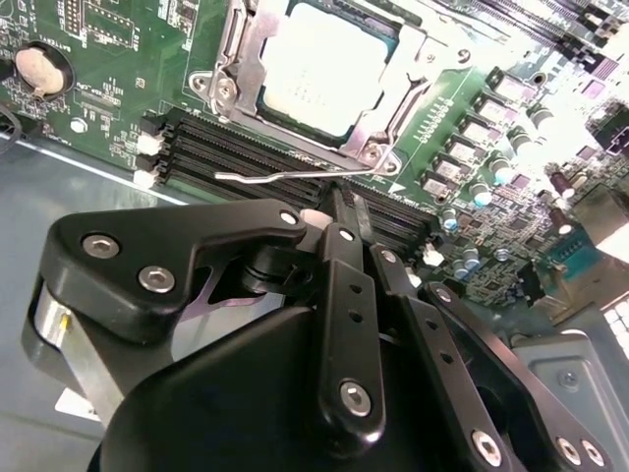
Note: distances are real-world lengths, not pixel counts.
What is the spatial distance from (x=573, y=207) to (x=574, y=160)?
2.8cm

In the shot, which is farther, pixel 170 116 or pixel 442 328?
pixel 170 116

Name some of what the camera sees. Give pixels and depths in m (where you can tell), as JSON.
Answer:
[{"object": "board", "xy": [103, 103], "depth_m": 0.183}, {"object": "cpu", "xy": [319, 67], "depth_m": 0.153}, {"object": "thin wire lever", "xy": [319, 175]}]

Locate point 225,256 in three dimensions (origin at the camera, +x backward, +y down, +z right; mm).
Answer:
(-101, 6, -23)

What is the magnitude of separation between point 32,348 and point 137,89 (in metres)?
0.132

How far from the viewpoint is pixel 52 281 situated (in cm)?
7.2

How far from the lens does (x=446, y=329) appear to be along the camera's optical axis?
98 mm

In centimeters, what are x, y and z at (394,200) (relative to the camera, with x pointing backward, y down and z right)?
(-20.0, -1.7, 4.2)

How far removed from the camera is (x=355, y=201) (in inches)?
6.44

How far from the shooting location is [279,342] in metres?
0.080

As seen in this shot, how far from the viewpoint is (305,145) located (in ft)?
0.603

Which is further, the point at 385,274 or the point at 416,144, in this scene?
the point at 416,144

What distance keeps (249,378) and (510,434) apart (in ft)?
0.213

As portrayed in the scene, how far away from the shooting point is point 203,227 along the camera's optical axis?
0.094m

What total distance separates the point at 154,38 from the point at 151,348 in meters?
0.140

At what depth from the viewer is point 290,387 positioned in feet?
0.233

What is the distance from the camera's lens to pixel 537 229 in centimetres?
20.3

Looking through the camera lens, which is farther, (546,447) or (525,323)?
(525,323)
